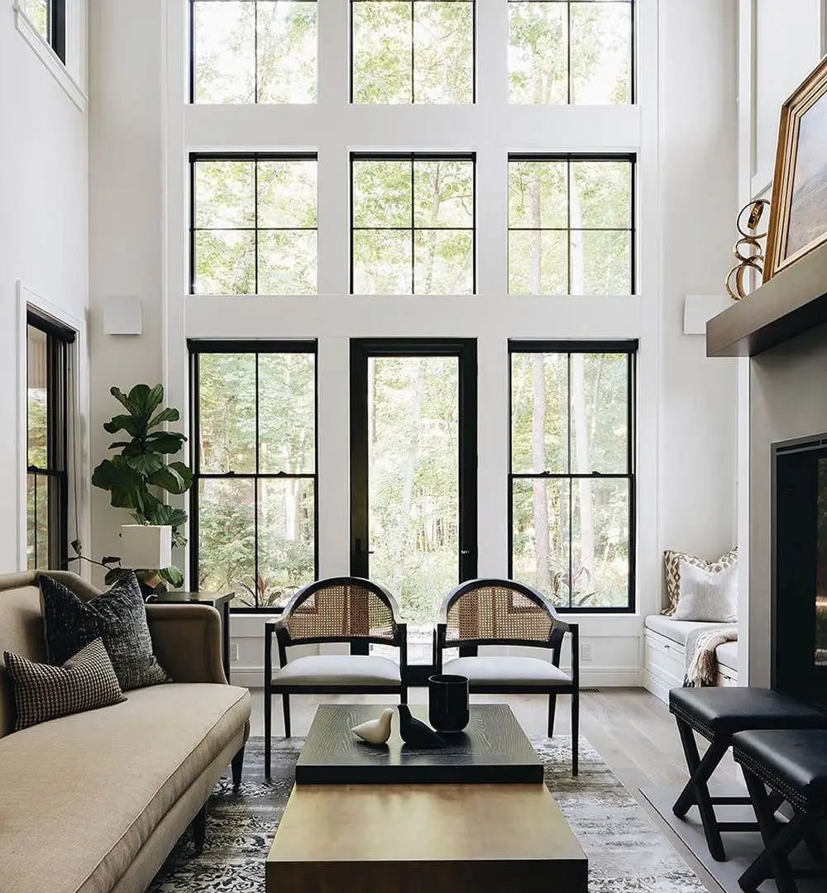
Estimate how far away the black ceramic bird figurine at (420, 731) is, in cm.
280.3
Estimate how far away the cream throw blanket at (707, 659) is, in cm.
474.2
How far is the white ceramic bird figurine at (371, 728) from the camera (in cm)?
283.0
